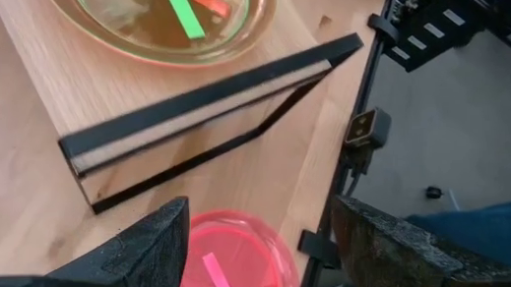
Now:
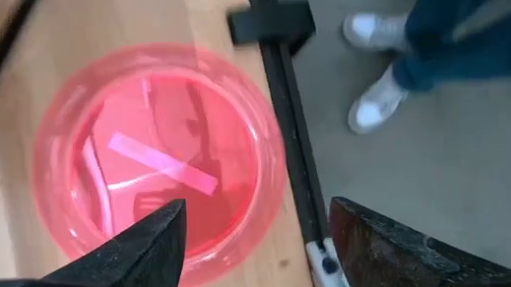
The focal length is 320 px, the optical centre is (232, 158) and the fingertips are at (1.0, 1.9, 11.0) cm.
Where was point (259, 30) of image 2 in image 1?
[312, 250]
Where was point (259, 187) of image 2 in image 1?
out of view
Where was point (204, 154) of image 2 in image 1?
out of view
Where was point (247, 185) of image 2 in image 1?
out of view
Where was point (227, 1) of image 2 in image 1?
[307, 223]
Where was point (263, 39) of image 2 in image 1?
[312, 256]
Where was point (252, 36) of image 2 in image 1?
[308, 251]
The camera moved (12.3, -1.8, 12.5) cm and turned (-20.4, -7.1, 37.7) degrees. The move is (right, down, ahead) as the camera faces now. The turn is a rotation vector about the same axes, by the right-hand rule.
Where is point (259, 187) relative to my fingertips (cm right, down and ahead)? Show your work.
Same point in image 1: out of view, so can't triangulate
Depth ≈ 22.5 cm
Right of the camera = (x − centre x) × depth / focal length = (259 − 232) × 22.5 / 320 = 1.9 cm
Down from the camera = (y − centre y) × depth / focal length = (187 − 158) × 22.5 / 320 = 2.0 cm
Offset = (right, down, depth) − fingertips = (1.9, 2.0, 22.5) − (1.0, 1.9, 11.0) = (0.9, 0.1, 11.5) cm
If I closed now, would that point be between the fingertips? no
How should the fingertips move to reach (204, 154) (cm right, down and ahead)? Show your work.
Same point in image 1: out of view, so can't triangulate
Depth ≈ 22.2 cm
Right of the camera = (x − centre x) × depth / focal length = (204 − 232) × 22.2 / 320 = -1.9 cm
Down from the camera = (y − centre y) × depth / focal length = (154 − 158) × 22.2 / 320 = -0.3 cm
Offset = (right, down, depth) − fingertips = (-1.9, -0.3, 22.2) − (1.0, 1.9, 11.0) = (-2.9, -2.2, 11.2) cm
If I closed now, would that point be between the fingertips? no
